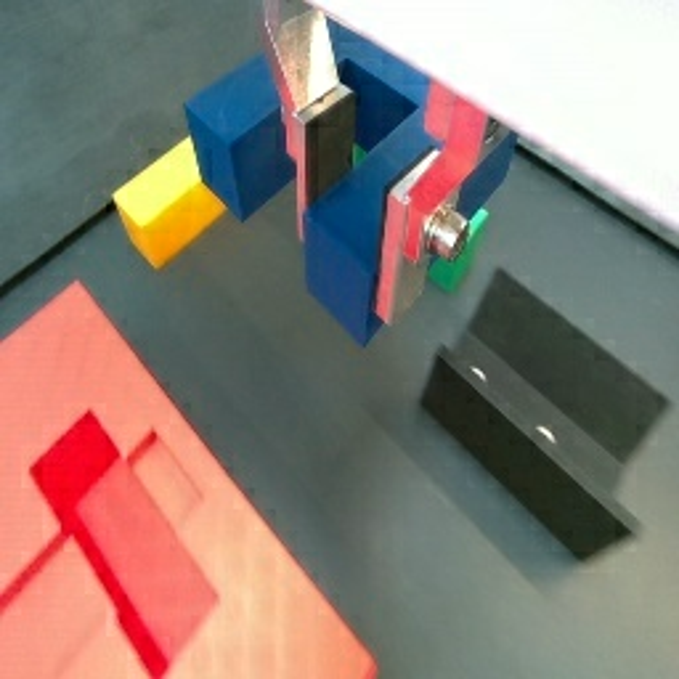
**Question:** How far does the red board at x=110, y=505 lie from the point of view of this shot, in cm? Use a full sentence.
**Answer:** Along the camera's viewing axis, the red board at x=110, y=505 is 24.0 centimetres out.

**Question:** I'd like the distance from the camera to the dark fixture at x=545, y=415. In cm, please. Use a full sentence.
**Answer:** The distance between the lens and the dark fixture at x=545, y=415 is 27.5 centimetres.

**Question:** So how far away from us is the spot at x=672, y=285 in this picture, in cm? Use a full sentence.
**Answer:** The camera sees the spot at x=672, y=285 at a depth of 33.5 centimetres.

